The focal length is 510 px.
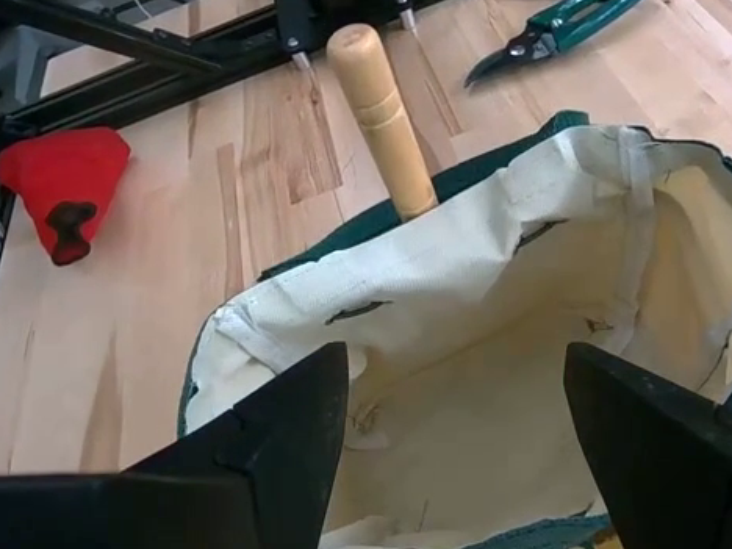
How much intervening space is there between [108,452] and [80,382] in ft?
0.213

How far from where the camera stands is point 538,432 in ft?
0.832

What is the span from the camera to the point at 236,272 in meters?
0.387

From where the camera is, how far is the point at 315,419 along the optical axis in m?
0.081

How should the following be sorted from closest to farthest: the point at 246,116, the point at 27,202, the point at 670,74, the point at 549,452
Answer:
the point at 549,452 < the point at 670,74 < the point at 27,202 < the point at 246,116

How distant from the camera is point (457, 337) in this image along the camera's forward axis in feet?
0.815

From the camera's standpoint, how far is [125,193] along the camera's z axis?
1.560 feet

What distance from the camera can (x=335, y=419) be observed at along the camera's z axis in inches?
3.68

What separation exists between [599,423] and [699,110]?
0.334 metres

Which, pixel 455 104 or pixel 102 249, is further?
pixel 102 249

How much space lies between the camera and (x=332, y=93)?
17.97 inches

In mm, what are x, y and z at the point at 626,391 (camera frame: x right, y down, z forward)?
(42, 19, 78)

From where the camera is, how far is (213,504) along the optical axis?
51 mm

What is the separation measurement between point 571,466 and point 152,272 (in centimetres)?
33.4

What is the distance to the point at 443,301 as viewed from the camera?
0.202 meters

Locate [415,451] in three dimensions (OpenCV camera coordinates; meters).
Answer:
(0.027, 0.096, 0.273)

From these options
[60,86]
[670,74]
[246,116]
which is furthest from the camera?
[60,86]

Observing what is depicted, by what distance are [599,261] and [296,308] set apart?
0.423 ft

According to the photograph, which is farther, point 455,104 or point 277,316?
point 455,104

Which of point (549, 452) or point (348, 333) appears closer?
point (348, 333)

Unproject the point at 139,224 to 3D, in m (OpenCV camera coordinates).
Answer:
(-0.189, -0.042, 0.449)

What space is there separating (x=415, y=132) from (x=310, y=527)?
35.7 centimetres

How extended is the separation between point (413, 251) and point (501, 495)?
0.139m
